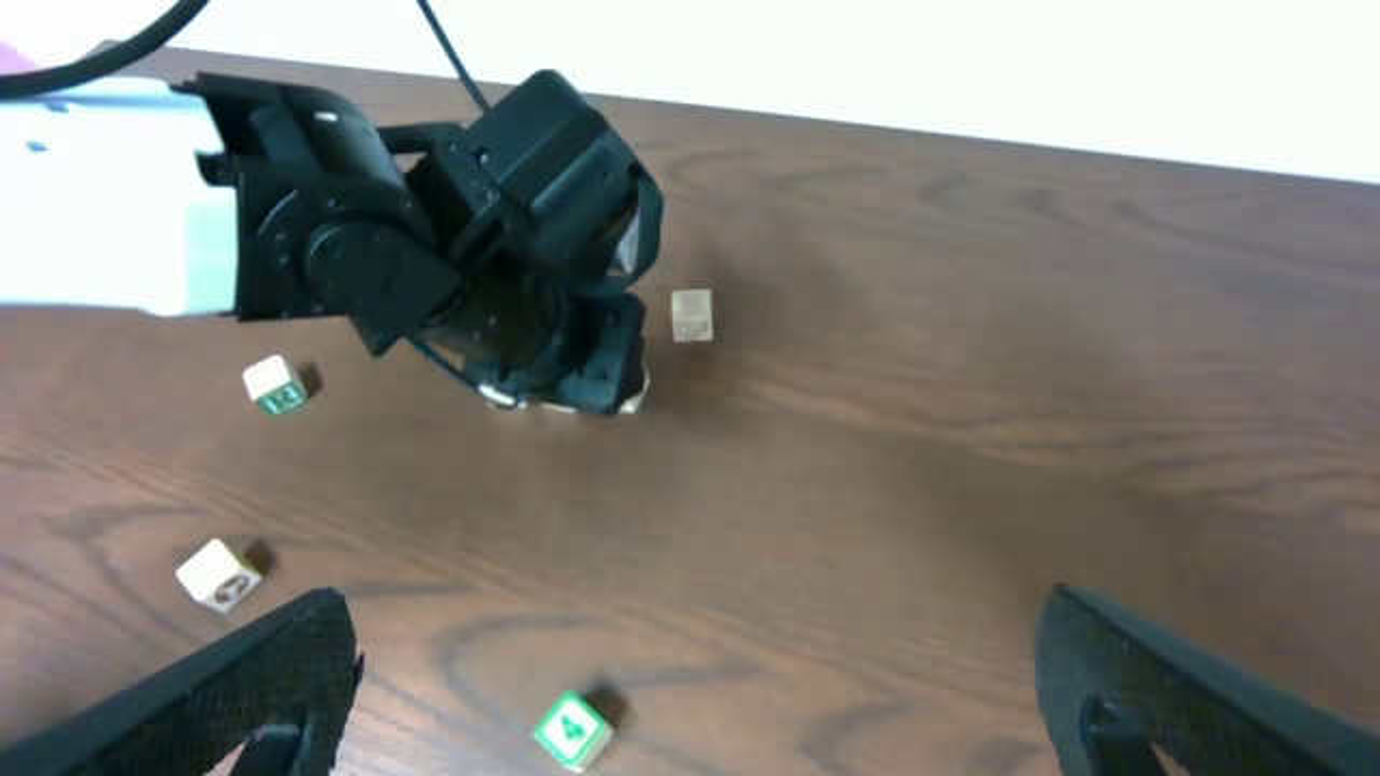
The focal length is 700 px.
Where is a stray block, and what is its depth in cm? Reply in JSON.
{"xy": [274, 386], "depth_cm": 52.5}
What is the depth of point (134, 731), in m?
0.06
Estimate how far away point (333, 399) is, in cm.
55.2
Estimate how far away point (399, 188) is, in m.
0.24
